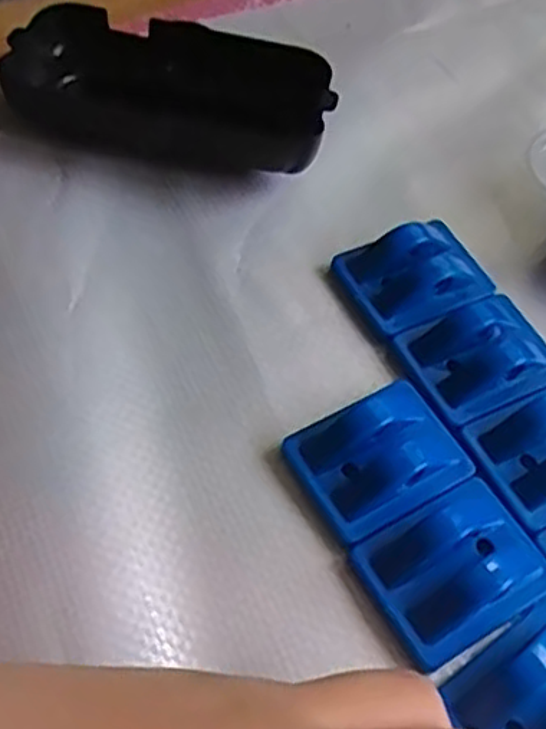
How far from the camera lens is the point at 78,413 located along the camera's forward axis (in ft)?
0.76

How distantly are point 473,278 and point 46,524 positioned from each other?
0.510 feet

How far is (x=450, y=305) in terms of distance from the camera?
0.870 ft

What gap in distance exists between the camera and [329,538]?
21.9 cm

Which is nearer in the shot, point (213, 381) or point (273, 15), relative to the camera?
point (213, 381)

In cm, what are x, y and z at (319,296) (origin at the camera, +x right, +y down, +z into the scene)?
(1.5, -2.2, 26.5)

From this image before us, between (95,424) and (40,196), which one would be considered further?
(40,196)

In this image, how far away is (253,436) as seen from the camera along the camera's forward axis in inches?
9.23

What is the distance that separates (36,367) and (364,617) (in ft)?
0.37

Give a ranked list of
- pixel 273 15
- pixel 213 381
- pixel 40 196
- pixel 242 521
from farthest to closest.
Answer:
pixel 273 15
pixel 40 196
pixel 213 381
pixel 242 521

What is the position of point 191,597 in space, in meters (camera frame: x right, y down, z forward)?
(-0.020, 0.058, 0.208)

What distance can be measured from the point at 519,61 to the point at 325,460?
0.21 metres

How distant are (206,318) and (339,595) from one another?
9.2 centimetres

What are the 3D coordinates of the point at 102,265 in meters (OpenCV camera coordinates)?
(-0.055, -0.032, 0.262)

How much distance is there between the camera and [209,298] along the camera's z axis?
0.26 metres

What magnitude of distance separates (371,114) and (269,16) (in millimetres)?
78

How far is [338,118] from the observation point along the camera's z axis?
29.6 cm

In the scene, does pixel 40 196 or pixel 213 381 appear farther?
pixel 40 196

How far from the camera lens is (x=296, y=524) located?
0.726 feet

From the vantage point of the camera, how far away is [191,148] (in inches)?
11.20

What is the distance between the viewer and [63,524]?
0.698ft

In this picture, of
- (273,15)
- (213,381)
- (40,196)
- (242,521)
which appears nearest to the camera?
(242,521)

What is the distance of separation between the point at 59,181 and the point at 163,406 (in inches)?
3.80
